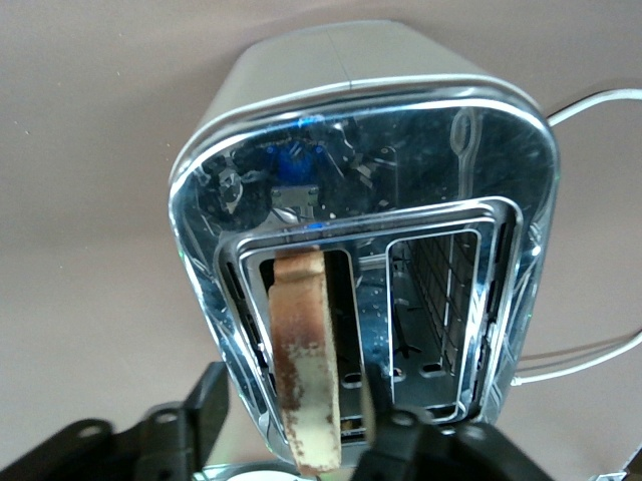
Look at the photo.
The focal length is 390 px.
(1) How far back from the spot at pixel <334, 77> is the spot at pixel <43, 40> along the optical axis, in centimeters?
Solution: 13 cm
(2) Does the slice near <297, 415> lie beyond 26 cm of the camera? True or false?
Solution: false
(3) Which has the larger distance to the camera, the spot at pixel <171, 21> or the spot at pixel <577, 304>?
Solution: the spot at pixel <577, 304>
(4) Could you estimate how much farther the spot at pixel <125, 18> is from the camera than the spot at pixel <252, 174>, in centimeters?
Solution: 12 cm
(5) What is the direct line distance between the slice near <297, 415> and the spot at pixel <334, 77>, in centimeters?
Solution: 13 cm
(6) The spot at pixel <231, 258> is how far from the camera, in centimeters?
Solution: 15 cm
